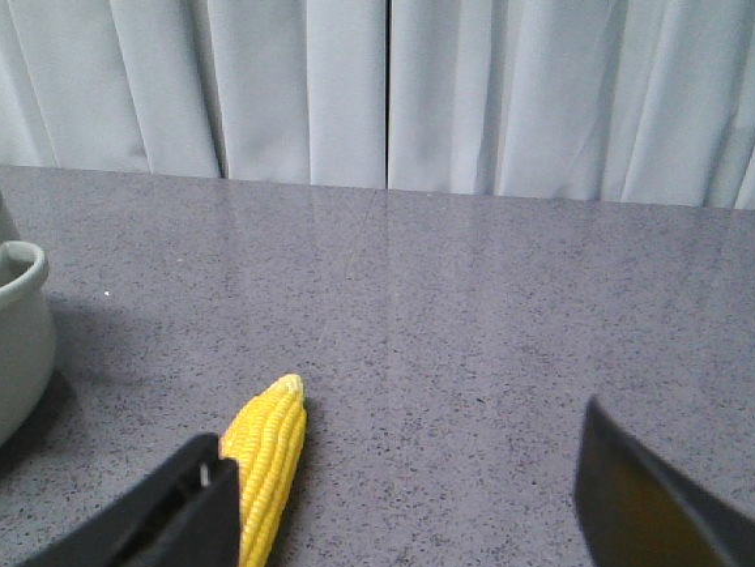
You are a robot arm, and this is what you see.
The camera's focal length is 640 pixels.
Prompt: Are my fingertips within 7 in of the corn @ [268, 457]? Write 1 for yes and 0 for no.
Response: 0

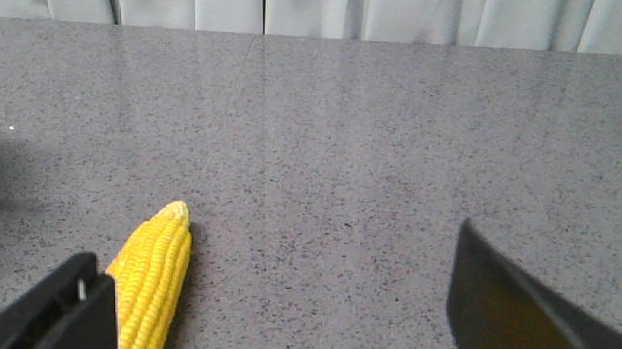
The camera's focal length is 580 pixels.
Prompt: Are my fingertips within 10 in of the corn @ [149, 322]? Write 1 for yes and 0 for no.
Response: 1

